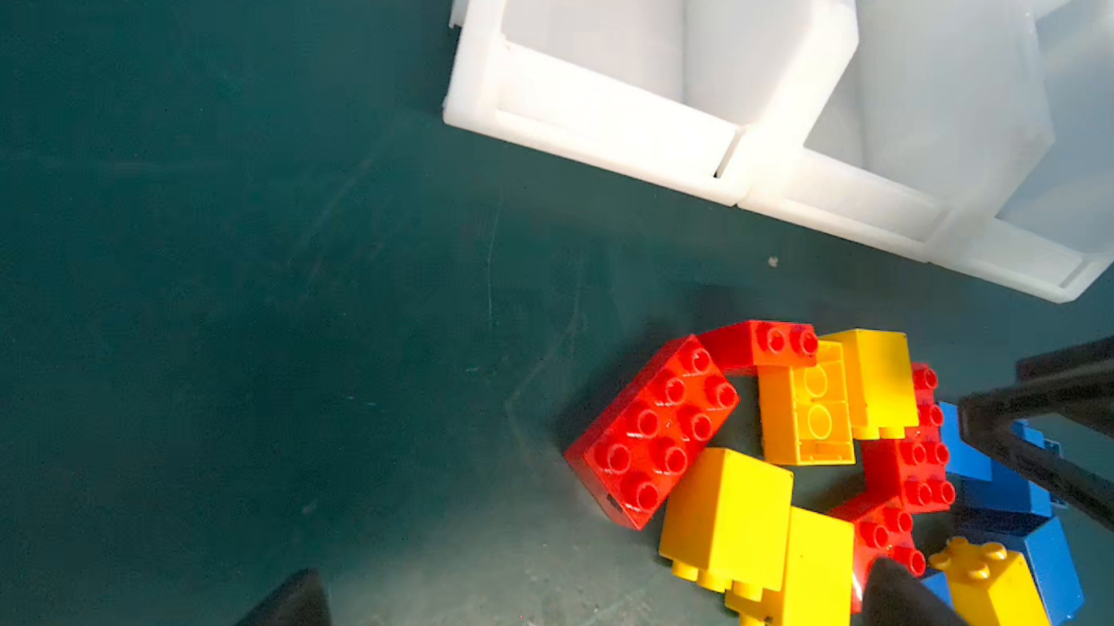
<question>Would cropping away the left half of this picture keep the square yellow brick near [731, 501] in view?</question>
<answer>Yes</answer>
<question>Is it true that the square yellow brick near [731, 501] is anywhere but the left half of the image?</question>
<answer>Yes</answer>
